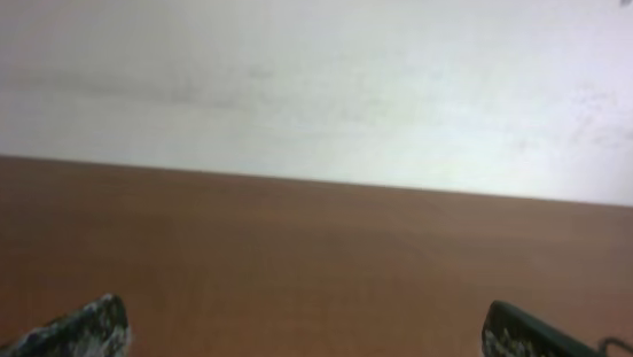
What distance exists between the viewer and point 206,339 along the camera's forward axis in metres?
0.313

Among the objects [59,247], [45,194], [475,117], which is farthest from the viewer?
[475,117]

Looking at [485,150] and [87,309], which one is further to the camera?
[485,150]

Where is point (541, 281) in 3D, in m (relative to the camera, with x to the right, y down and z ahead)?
(0.271, 0.124, 0.444)

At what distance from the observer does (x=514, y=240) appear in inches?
20.87

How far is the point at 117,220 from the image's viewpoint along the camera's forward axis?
459 millimetres

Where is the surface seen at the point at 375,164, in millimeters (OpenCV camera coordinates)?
(101, -24, 640)

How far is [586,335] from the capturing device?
1.211ft

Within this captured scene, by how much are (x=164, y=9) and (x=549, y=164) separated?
676 millimetres

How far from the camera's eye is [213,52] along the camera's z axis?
55.5cm

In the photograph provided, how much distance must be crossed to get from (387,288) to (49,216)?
415 millimetres

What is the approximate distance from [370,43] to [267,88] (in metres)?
0.170

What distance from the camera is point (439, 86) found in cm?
59.1

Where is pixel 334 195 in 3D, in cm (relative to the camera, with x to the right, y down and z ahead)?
(2.8, 2.8, 59.7)

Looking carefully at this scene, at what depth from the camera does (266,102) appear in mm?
589

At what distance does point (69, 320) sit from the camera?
74mm

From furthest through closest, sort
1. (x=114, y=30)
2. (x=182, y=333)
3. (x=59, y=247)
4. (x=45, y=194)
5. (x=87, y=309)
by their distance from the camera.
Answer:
(x=114, y=30) → (x=45, y=194) → (x=59, y=247) → (x=182, y=333) → (x=87, y=309)

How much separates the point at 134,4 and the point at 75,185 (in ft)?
0.893

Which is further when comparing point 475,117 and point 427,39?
point 475,117

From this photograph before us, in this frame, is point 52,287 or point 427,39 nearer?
point 52,287

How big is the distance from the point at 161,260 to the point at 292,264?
144mm

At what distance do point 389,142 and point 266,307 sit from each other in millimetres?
367

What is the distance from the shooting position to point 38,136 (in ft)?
1.943
